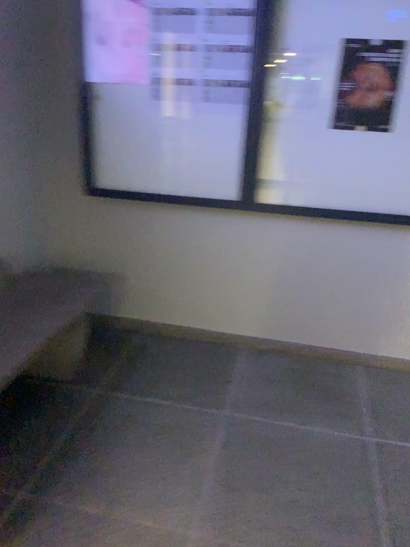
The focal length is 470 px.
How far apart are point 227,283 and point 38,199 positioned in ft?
4.12

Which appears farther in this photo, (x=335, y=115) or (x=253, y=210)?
(x=253, y=210)

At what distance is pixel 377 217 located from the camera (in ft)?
8.19

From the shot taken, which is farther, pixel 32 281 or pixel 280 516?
pixel 32 281

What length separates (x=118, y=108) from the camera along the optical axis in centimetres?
258

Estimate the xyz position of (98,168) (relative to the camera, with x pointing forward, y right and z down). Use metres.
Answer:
(2.72, -0.62, -0.61)

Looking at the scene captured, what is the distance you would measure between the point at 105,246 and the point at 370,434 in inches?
71.1

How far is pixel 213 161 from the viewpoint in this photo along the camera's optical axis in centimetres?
258

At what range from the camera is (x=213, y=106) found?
2471 millimetres

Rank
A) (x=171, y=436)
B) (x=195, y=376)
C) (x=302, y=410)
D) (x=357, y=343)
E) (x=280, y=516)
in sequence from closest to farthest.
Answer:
(x=280, y=516) → (x=171, y=436) → (x=302, y=410) → (x=195, y=376) → (x=357, y=343)

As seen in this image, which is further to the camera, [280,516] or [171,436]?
[171,436]

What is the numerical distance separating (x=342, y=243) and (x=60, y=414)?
1.71 m

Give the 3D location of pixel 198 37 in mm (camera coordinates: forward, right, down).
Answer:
(2365, -35, -1197)

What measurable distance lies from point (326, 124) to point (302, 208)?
1.49 ft

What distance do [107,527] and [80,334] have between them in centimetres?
134

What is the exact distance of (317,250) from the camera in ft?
8.66

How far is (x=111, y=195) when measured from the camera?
276 cm

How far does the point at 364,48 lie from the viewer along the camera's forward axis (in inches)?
87.7

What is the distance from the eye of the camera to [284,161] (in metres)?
2.50

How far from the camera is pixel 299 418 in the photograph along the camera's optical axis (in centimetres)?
230

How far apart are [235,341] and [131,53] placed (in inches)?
68.8

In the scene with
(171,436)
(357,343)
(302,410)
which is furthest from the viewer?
(357,343)

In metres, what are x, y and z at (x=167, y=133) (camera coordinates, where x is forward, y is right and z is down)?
(2.57, -0.21, -0.77)
